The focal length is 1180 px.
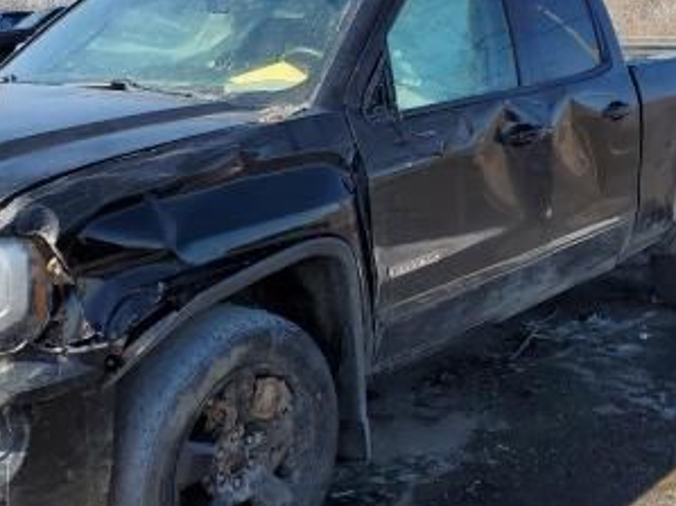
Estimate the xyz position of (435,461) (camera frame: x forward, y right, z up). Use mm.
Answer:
(4352, 357, -770)

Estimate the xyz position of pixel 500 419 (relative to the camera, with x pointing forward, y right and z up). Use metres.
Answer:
(4.78, 0.66, -0.67)

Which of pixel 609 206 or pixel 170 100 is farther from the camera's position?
pixel 609 206

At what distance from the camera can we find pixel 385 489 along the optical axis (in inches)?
162

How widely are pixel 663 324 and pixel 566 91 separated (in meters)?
1.97

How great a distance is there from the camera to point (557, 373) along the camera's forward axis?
5.34 metres

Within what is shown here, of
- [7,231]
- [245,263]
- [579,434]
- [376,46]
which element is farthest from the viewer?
[579,434]

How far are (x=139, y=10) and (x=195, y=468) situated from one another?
2.01 meters

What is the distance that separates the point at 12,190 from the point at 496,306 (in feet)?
7.17

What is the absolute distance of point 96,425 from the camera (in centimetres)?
278

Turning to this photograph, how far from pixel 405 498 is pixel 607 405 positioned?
4.17ft

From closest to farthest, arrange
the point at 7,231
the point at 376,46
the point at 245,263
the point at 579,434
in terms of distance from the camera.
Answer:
the point at 7,231, the point at 245,263, the point at 376,46, the point at 579,434

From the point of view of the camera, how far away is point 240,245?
122 inches

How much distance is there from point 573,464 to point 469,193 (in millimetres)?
1099

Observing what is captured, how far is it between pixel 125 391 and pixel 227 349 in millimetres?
313

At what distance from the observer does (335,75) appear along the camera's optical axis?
3.65 m

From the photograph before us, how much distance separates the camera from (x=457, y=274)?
408 cm

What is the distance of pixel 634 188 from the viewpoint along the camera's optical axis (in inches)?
206

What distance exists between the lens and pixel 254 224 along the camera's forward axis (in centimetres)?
316

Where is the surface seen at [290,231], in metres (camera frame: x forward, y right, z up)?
(3.26, -0.13, 0.06)

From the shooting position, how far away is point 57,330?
2705mm

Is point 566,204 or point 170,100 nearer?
point 170,100

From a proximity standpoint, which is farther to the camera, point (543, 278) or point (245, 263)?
point (543, 278)
